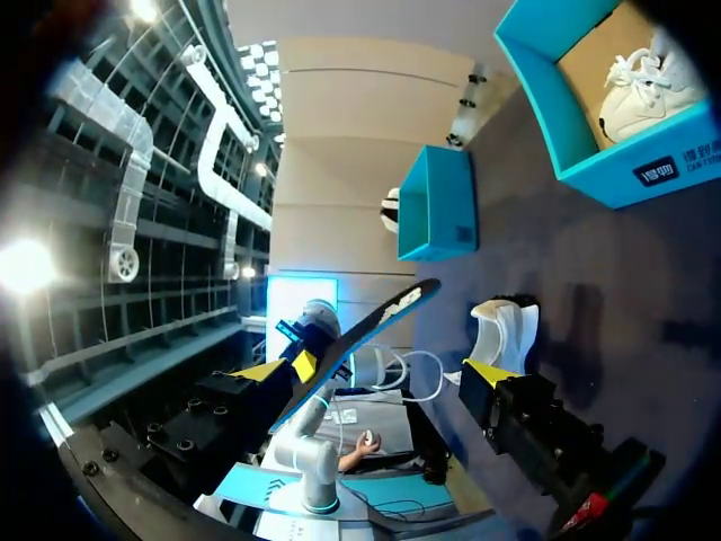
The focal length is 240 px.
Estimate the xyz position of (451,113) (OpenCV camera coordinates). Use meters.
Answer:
(0.779, -1.708, 1.956)

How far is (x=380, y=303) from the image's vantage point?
2296 millimetres

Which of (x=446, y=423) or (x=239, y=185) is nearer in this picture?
(x=446, y=423)

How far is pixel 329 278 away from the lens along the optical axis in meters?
2.112

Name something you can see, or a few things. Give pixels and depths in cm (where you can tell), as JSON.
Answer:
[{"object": "insole", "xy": [366, 327]}, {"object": "shoe", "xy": [507, 327], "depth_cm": 34.8}]

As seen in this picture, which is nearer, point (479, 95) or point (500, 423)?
point (500, 423)

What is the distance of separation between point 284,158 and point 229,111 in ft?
10.788

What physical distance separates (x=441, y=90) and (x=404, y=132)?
2.079 feet

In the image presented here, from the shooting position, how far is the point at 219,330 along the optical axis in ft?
16.351

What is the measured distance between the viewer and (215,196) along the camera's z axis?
3987 mm

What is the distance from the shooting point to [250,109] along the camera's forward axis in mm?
4152

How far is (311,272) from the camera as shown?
221.9 cm

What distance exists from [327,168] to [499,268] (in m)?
2.137

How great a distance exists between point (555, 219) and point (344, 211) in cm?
207.6

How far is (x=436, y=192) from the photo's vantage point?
1.902ft

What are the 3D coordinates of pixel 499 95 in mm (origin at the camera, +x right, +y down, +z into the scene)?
(1010, -1492, 1318)

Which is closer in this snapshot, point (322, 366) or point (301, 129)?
point (322, 366)

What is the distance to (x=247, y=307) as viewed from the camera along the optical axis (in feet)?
19.464
